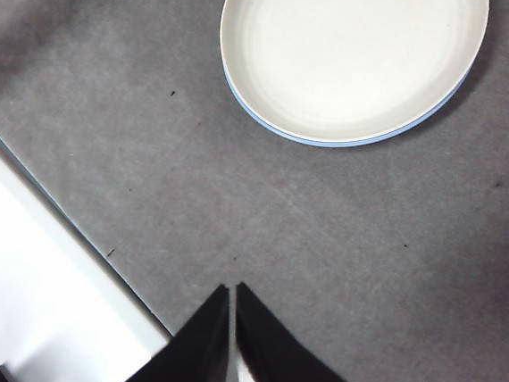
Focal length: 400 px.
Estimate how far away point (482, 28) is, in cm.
28.5
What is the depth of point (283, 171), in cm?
33.6
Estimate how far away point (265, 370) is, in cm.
7.6
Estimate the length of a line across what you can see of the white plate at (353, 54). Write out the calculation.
Actual size ≈ 18.5 cm
Edges: (223, 67), (471, 67)
Apparent size = 471 - 223 = 248 px
